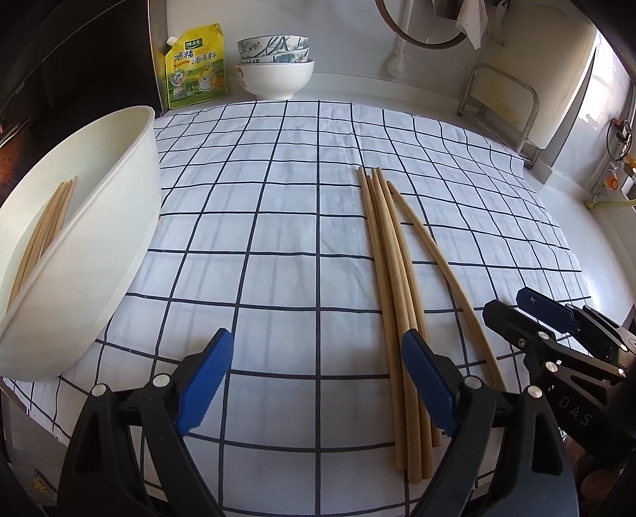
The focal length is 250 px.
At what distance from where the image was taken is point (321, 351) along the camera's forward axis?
0.123m

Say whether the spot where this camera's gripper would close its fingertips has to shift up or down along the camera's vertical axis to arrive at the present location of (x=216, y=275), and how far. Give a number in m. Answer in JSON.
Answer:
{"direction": "up", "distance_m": 0.030}

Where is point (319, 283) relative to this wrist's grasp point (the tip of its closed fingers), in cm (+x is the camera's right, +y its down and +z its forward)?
(0.1, -2.5, 1.6)

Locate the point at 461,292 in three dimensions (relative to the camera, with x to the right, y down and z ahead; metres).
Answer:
(0.102, 0.018, 0.150)

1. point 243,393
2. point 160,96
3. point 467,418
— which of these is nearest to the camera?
point 467,418

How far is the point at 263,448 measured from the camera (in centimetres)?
9.1

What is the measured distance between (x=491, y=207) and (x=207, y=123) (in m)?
0.379

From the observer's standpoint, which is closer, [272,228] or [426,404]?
[426,404]

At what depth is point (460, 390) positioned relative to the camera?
2.53 inches

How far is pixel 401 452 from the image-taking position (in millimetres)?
91

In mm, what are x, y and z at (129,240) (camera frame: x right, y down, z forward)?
(-112, -16, 113)

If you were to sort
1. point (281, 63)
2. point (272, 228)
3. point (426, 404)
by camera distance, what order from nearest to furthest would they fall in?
point (426, 404)
point (272, 228)
point (281, 63)

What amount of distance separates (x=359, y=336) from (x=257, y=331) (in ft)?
0.185

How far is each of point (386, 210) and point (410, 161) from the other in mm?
117

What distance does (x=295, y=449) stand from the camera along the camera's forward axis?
0.092 metres

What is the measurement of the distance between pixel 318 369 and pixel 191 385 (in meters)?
0.067

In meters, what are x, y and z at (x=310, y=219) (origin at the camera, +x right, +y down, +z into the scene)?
(-0.006, -0.035, 0.178)

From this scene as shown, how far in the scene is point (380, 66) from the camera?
1.205 ft

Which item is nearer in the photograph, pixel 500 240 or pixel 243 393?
pixel 243 393

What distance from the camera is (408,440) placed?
94 mm

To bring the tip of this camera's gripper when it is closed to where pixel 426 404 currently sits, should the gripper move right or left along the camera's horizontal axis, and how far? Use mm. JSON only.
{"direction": "right", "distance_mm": 42}

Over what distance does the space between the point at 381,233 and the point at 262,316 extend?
100 mm

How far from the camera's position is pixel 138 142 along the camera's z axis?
3.84 inches

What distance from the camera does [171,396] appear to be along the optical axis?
0.200ft

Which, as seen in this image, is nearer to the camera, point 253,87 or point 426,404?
point 426,404

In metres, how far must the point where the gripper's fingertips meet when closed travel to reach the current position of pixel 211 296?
0.066

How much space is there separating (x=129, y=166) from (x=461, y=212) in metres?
0.265
